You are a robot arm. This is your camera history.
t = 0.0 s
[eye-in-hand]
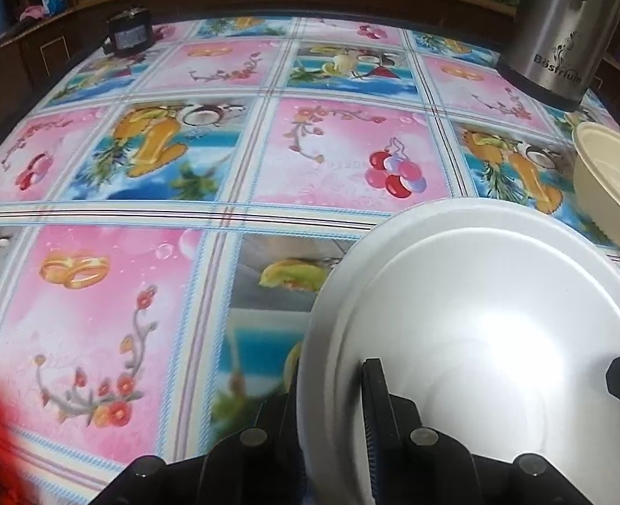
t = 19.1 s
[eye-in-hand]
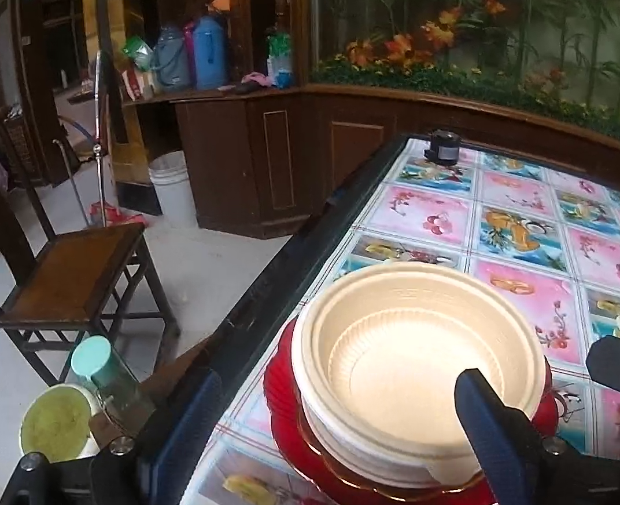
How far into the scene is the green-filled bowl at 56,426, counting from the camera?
57.0 cm

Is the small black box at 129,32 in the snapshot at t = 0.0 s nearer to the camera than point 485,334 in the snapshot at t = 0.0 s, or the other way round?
point 485,334 in the snapshot at t = 0.0 s

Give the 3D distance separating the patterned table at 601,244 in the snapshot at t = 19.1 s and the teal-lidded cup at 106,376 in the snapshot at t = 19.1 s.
70.2 cm

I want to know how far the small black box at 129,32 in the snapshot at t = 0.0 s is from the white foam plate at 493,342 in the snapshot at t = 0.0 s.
47.9 cm

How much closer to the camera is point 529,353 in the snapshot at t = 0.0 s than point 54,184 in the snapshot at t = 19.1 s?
266.9 cm

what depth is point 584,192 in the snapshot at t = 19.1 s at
53.7 cm

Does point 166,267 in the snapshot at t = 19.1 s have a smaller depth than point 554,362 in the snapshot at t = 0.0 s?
nope

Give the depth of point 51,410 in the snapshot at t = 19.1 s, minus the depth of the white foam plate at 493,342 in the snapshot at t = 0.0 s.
46.1 cm

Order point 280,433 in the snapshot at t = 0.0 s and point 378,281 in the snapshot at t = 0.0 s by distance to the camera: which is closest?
point 280,433 in the snapshot at t = 0.0 s

